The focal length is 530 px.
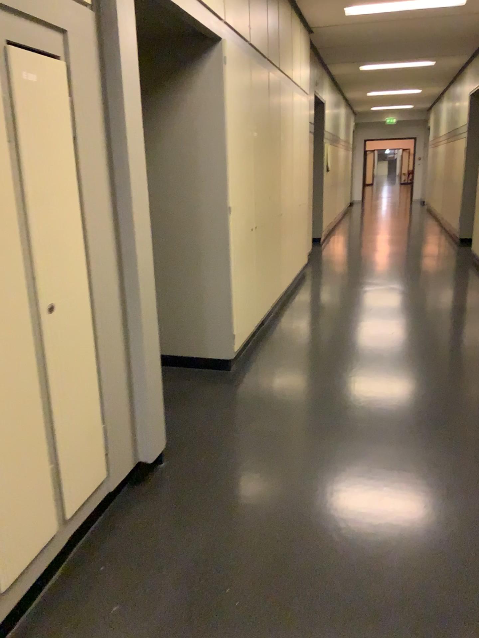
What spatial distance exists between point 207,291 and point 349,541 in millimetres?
1987

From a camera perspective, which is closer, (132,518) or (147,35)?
(132,518)

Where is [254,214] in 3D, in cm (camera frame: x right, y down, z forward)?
(13, -78, 423)

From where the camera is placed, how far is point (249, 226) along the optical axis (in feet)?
13.4

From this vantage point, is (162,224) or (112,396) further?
(162,224)

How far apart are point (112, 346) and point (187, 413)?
1062 millimetres

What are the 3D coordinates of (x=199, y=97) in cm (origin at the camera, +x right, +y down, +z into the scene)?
(-24, -134, 331)

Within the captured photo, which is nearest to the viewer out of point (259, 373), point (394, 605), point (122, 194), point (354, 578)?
point (394, 605)

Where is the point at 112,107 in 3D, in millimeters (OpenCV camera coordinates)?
(-479, -779, 2014)

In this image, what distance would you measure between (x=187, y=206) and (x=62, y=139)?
5.77ft

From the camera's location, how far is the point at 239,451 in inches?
107

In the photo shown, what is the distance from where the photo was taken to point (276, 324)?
15.8 ft

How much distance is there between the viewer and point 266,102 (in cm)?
453

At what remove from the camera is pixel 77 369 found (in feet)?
6.40

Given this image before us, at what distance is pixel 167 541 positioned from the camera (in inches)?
81.2

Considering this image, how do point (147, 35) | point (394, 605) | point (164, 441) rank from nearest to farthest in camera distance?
point (394, 605)
point (164, 441)
point (147, 35)

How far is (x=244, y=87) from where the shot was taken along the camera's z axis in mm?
3814

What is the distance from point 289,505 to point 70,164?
5.30ft

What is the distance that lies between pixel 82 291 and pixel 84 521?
0.91 metres

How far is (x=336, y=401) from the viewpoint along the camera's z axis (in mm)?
3266

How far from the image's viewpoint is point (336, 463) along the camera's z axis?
2.58 m

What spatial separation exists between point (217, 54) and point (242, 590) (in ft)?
9.56

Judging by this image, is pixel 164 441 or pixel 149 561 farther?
pixel 164 441
